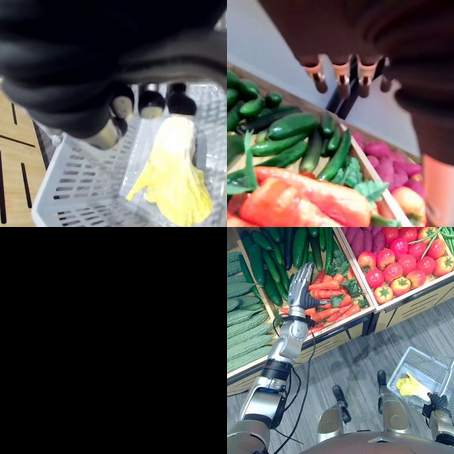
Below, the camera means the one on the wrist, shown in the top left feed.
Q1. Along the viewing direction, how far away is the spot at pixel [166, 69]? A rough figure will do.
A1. Close to 0.06m.

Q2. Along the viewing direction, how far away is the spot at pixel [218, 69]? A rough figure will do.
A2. Close to 0.05m.

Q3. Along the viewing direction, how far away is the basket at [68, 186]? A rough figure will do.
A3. Close to 0.25m.

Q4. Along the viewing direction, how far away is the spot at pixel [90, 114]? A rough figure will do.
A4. Close to 0.07m.

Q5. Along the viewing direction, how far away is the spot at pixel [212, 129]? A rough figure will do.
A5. Close to 0.27m.

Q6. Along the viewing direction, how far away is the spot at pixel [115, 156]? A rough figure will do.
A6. Close to 0.32m.

